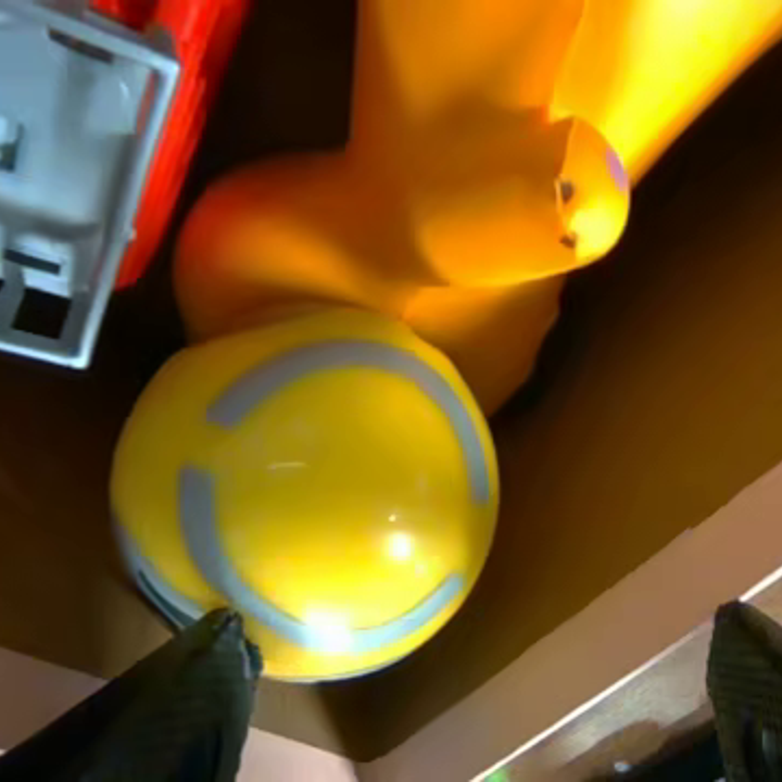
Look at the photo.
Question: Is the width of the yellow ball too great for fingers that open to 22 mm?
Answer: Yes.

Question: Relative to the photo, should the yellow ball be pushed down or up so it arrives at the orange-yellow toy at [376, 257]?
Answer: up

